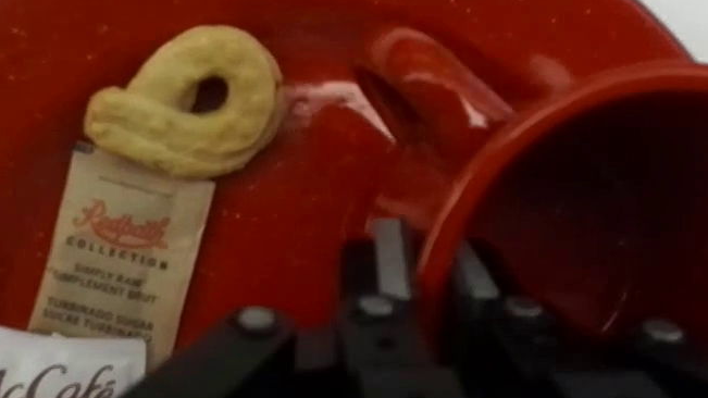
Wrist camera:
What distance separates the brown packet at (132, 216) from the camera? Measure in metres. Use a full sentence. From the lens, the brown packet at (132, 216) is about 0.228 metres away.
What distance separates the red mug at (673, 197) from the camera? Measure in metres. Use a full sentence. From the lens, the red mug at (673, 197) is about 0.186 metres away.
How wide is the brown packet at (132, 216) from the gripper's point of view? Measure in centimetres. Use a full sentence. The brown packet at (132, 216) measures 4.1 centimetres across.
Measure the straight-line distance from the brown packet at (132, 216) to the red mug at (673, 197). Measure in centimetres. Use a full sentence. The distance separating the brown packet at (132, 216) and the red mug at (673, 197) is roughly 14.0 centimetres.
